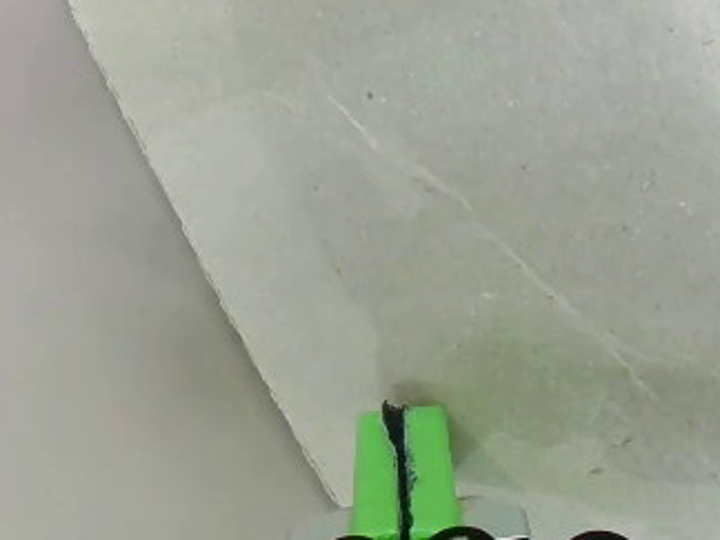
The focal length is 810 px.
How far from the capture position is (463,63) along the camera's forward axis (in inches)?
4.39

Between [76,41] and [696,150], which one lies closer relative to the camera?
[696,150]

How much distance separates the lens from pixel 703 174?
0.322ft

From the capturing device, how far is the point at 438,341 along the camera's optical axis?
147 mm

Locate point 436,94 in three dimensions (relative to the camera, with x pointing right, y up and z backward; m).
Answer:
(0.011, 0.026, -0.118)

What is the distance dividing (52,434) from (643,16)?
7.57 inches

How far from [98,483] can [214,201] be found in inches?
4.01

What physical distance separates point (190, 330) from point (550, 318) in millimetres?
108

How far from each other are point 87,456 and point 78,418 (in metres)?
0.013

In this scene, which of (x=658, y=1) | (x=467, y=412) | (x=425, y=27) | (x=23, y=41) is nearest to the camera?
(x=658, y=1)

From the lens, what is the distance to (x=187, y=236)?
195 millimetres

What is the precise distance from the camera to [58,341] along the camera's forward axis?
0.207 m

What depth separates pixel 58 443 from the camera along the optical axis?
0.218 meters

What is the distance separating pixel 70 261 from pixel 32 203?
0.059ft

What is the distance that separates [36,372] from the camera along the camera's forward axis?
21.0cm

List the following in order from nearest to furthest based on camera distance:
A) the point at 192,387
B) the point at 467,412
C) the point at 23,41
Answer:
the point at 467,412
the point at 23,41
the point at 192,387

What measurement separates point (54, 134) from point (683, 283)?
0.149 m

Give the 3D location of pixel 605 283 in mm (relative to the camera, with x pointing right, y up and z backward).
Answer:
(37, -2, -117)

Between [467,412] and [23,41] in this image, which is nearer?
[467,412]

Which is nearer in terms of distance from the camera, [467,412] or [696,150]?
[696,150]

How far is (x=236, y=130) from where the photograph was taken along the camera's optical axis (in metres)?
0.157

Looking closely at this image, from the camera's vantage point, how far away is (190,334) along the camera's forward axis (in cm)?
20.6

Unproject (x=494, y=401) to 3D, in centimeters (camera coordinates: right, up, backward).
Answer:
(2.5, -2.4, -14.7)
